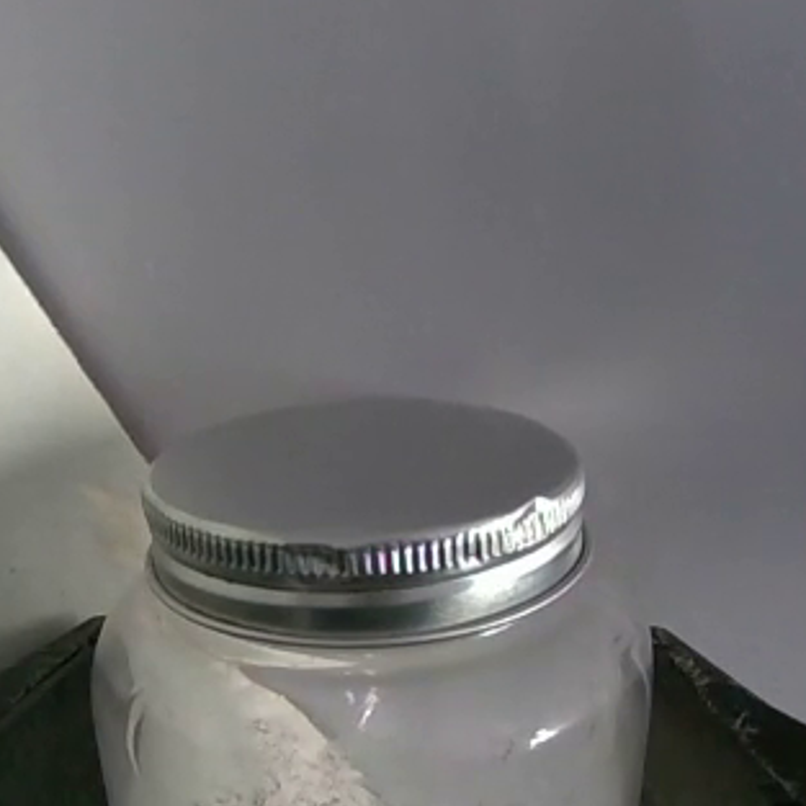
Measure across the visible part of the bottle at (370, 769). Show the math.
Real size ≈ 6.3 cm
Endpoints: (106, 769), (639, 769)
Size in the image = 639 − 106 = 533 px
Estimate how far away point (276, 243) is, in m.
0.124
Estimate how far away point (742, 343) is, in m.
0.123
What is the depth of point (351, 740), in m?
0.100
